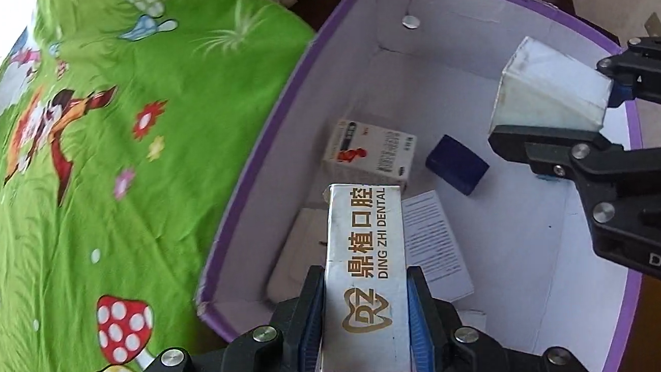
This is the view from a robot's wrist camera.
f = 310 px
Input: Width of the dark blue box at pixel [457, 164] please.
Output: 48 mm
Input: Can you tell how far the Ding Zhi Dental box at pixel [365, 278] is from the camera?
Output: 109 mm
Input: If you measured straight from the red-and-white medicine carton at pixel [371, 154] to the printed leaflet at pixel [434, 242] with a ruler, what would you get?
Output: 81 mm
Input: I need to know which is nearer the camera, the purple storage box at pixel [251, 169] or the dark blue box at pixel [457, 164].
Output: the purple storage box
